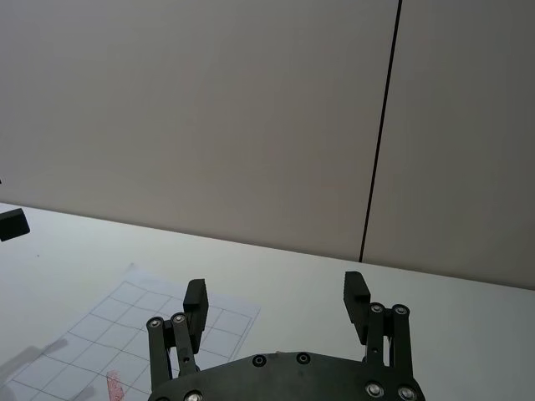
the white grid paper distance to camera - 39.3 centimeters
